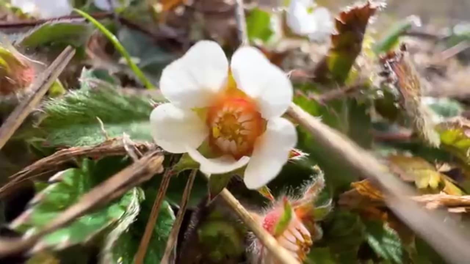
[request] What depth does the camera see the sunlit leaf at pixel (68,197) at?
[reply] about 10.5 cm
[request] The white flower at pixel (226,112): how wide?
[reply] about 1.6 cm
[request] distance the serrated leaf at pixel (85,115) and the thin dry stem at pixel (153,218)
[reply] about 1.6 cm
